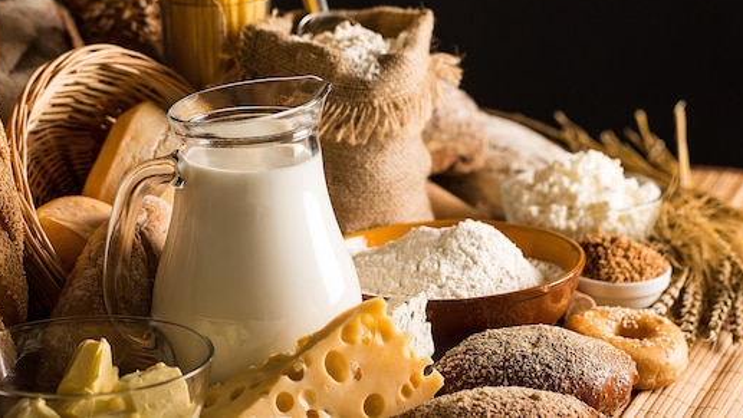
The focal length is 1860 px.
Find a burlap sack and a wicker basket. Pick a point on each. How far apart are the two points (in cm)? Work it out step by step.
Burlap sack: pixel (365, 111), depth: about 147.8 cm
Wicker basket: pixel (74, 137), depth: about 152.7 cm
Offset across the image: about 24.1 cm
Depth offset = 152.7 - 147.8 = 4.9 cm
Straight-line distance = sqrt(offset across the image^2 + depth offset^2) = sqrt(24.1^2 + 4.9^2) = 24.6 cm
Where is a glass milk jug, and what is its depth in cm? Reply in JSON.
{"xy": [242, 223], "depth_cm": 122.4}
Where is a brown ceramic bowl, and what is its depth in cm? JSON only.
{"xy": [500, 305], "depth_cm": 136.3}
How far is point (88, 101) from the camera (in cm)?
151.2
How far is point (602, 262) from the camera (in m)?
1.489
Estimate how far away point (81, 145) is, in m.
1.534
